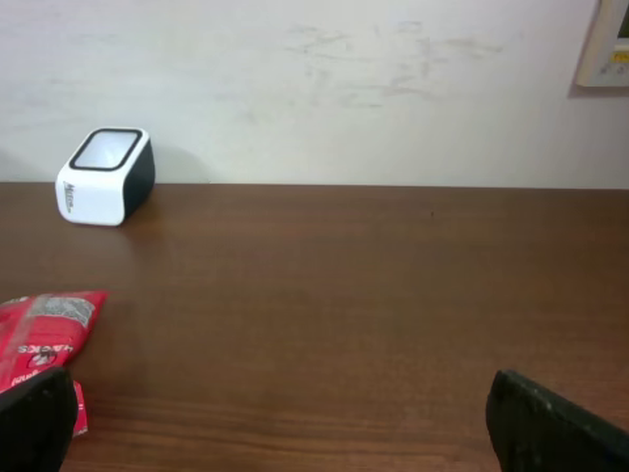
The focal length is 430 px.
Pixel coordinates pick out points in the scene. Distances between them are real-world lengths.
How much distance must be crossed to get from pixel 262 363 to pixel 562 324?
25.6cm

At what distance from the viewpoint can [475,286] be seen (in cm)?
41.9

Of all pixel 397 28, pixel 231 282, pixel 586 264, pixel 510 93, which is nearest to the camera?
pixel 231 282

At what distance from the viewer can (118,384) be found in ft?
0.97

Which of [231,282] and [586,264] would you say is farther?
[586,264]

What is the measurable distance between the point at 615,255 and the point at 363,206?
0.911 feet

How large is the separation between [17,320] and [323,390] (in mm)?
228

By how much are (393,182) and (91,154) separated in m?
0.41

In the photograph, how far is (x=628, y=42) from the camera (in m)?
0.53

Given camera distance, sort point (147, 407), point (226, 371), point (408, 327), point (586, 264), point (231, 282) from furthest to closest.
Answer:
point (586, 264), point (231, 282), point (408, 327), point (226, 371), point (147, 407)

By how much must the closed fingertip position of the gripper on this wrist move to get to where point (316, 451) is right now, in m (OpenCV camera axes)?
(0.009, 0.098, 0.166)

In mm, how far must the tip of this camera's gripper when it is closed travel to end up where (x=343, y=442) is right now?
199

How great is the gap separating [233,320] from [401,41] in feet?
1.30

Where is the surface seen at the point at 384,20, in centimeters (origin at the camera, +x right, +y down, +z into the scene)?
(8.4, -26.1, 52.0)

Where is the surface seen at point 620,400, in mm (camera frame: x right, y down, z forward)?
(209, 113, 308)

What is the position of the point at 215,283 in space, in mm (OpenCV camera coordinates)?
(-97, 47, 408)

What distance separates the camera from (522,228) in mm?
523

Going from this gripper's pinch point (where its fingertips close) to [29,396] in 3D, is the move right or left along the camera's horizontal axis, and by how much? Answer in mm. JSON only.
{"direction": "left", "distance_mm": 44}

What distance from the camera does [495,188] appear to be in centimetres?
62.8

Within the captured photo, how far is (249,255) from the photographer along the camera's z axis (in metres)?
0.46

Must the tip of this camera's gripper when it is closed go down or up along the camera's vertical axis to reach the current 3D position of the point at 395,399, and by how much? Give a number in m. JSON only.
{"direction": "down", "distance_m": 0.078}

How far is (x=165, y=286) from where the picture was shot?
0.40 metres

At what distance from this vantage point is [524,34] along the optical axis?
1.740 feet

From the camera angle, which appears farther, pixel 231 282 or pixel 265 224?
pixel 265 224

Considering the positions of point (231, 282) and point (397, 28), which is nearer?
point (231, 282)

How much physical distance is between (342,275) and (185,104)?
33.1cm

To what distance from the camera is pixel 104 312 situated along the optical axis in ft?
1.20
